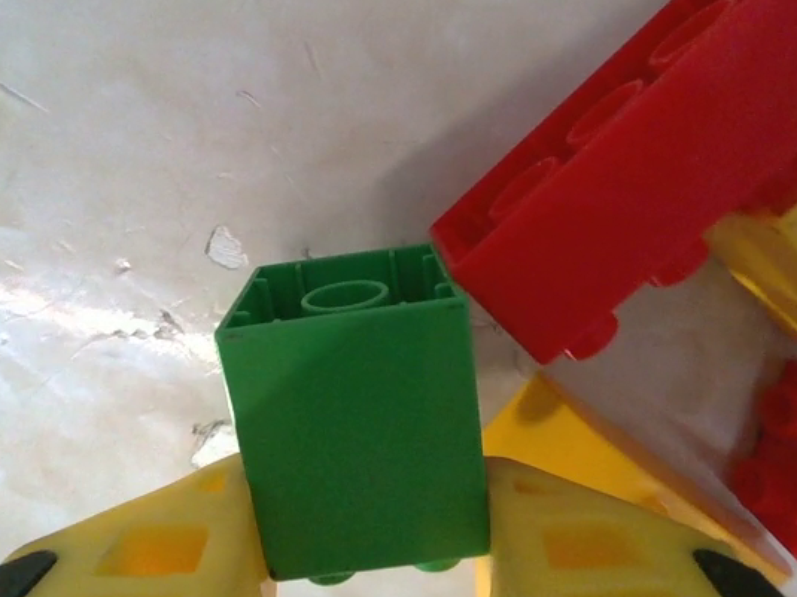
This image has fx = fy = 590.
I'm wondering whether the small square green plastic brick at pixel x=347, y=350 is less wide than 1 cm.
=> no
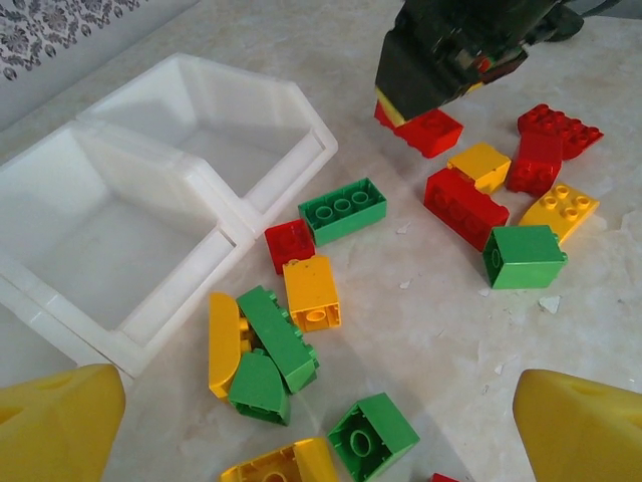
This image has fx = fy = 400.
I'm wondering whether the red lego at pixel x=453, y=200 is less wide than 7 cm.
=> yes
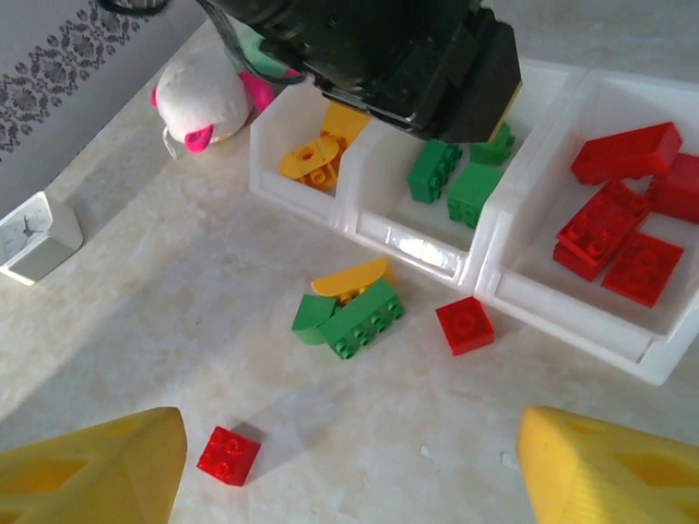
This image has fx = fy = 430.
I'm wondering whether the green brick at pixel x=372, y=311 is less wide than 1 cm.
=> no
